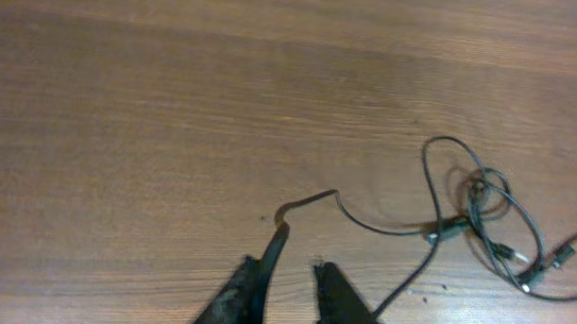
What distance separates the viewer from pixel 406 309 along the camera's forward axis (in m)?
0.377

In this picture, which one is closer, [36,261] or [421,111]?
[36,261]

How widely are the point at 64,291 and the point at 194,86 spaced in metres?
0.230

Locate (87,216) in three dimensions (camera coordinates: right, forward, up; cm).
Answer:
(-19.1, 33.2, -5.2)

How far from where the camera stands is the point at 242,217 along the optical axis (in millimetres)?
354

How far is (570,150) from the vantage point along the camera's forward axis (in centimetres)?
41.8

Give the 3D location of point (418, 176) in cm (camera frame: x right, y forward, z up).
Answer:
(14.6, 38.5, -1.7)

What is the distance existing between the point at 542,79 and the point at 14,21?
1.919ft

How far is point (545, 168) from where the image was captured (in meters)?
0.411

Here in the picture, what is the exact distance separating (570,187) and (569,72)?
14.5 cm

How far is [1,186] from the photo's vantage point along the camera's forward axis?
322 mm

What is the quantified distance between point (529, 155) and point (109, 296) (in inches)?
19.22

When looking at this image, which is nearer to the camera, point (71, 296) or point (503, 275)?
point (71, 296)

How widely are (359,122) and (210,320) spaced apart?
0.335 m

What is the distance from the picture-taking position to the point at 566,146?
16.43 inches

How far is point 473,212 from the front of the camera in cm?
39.2

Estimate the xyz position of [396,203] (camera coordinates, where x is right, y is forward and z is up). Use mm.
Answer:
(120, 380, -46)

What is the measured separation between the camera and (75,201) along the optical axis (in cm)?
33.1

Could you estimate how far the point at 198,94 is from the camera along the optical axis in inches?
13.89

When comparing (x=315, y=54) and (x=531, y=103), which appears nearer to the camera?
(x=315, y=54)

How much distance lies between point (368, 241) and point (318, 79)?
0.604 ft
